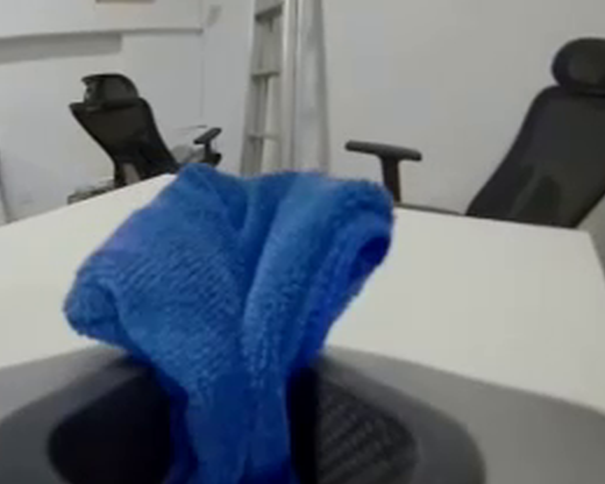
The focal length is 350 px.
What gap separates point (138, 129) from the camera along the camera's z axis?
1.476 meters

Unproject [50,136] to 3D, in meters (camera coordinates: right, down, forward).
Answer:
(-1.774, -0.675, 1.987)

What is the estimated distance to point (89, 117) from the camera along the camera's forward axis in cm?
144.5

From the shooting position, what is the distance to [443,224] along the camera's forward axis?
0.479 m

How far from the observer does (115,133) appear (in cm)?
152.1

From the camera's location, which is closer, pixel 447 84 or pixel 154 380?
pixel 154 380

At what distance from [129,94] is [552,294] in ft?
5.403

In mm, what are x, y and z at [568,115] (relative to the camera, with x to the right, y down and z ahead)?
(716, -290, 788)

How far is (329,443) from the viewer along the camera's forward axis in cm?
10.2

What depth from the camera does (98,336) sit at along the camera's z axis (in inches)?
3.17

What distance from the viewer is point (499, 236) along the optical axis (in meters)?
0.435

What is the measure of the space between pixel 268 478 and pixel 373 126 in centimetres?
184.6

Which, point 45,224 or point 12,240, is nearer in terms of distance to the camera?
point 12,240

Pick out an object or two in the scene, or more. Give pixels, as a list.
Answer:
- blue cloth (231,266)

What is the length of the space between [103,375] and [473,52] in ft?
5.416

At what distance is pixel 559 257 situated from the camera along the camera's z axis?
0.374 meters

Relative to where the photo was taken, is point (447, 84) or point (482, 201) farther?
point (447, 84)

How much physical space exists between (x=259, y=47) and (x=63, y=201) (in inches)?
71.29
